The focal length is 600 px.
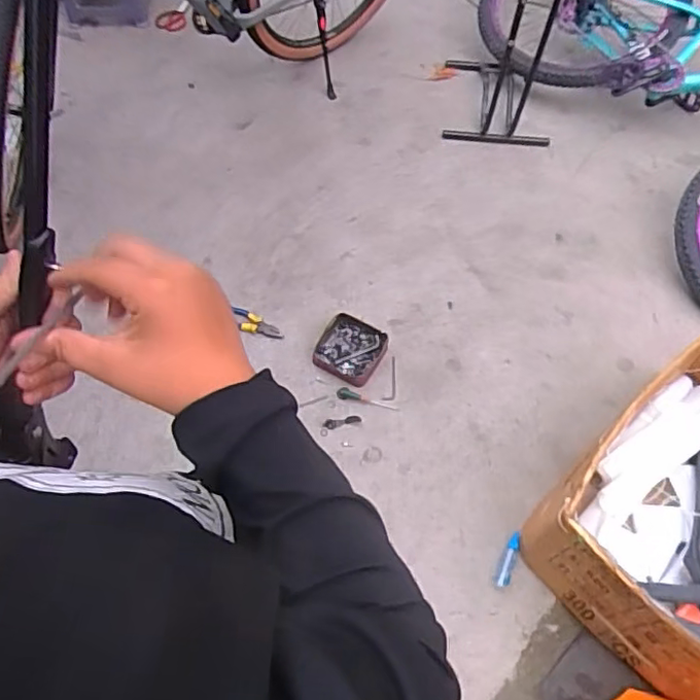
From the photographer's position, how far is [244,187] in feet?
5.882

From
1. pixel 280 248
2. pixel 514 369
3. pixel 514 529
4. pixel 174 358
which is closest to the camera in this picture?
pixel 174 358

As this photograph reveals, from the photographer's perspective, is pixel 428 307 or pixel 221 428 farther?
pixel 428 307

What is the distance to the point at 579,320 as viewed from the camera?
159.8 cm

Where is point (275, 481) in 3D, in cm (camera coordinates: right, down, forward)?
(-4.1, 7.2, 32.7)

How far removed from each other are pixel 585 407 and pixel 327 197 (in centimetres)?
92.2

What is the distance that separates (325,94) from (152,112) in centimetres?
55.4

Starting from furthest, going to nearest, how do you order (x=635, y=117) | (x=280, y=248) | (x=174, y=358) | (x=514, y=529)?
(x=635, y=117) → (x=280, y=248) → (x=514, y=529) → (x=174, y=358)

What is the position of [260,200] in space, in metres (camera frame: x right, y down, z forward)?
(-0.264, -0.444, 1.778)

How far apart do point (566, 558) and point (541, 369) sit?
0.514 meters

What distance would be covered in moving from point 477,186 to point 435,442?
0.841m

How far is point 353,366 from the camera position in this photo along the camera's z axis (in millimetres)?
1488

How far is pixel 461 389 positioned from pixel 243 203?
85.1 cm

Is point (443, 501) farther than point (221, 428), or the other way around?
point (443, 501)

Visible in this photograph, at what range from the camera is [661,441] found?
135.2 centimetres

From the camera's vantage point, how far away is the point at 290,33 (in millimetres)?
1910

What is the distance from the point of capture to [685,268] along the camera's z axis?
1.624 m

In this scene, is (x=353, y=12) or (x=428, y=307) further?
(x=353, y=12)

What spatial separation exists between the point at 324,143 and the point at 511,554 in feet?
4.224

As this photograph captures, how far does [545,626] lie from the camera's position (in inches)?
49.01

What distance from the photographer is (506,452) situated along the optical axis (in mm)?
1410

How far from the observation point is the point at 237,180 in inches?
71.49

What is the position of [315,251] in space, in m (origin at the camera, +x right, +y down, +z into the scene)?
(-0.098, -0.278, 1.695)
